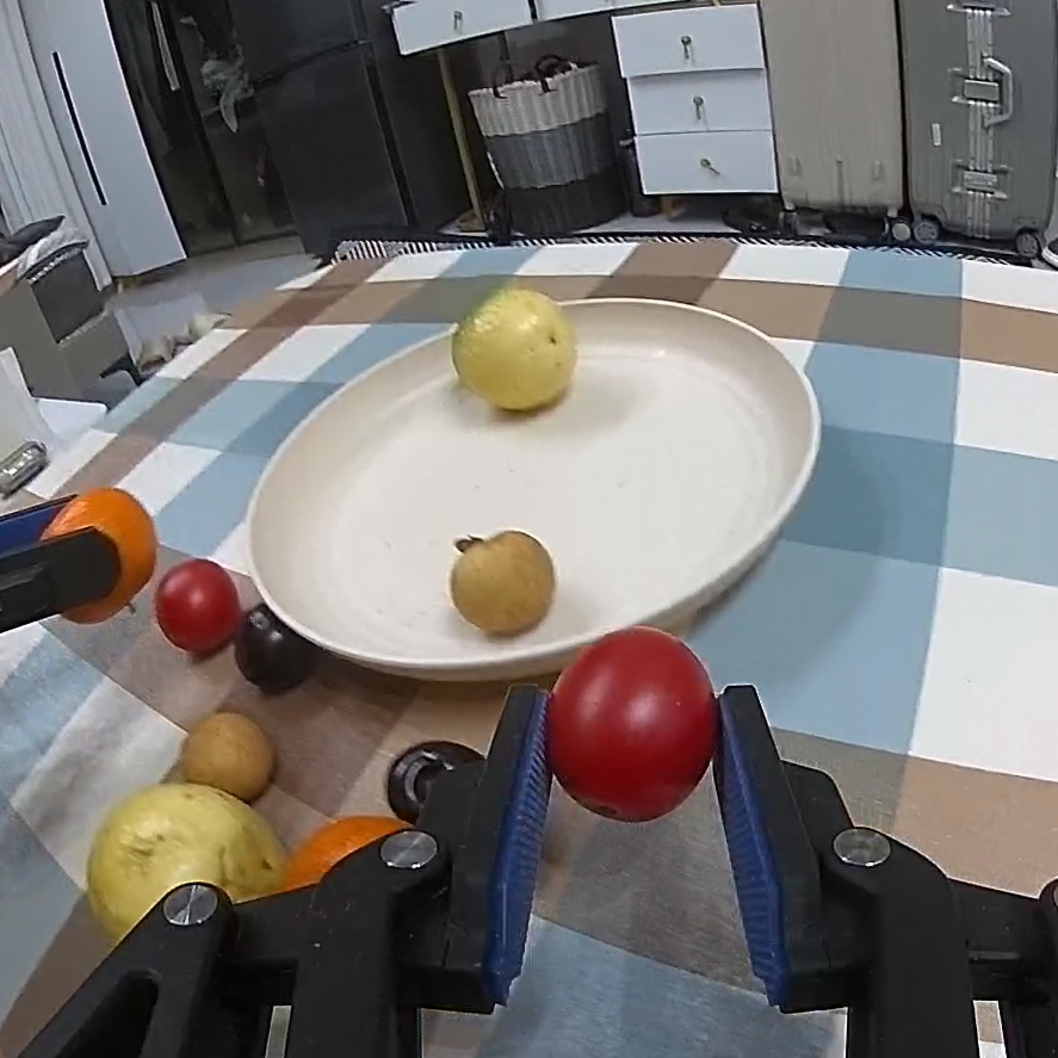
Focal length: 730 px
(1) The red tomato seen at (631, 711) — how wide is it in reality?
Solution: Approx. 3.0 cm
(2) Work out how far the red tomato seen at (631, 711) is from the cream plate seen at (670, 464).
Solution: Approx. 15.0 cm
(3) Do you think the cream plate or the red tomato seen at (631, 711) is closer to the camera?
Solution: The red tomato
